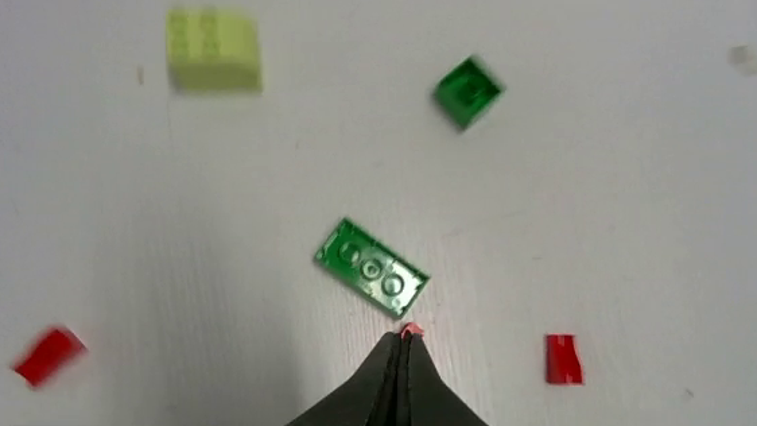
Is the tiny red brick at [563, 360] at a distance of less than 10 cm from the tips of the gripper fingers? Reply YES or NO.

NO

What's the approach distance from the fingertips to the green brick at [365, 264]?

~13.3 cm

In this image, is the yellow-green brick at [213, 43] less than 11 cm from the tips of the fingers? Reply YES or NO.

NO

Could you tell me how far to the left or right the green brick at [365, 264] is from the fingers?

left: 3.1 cm

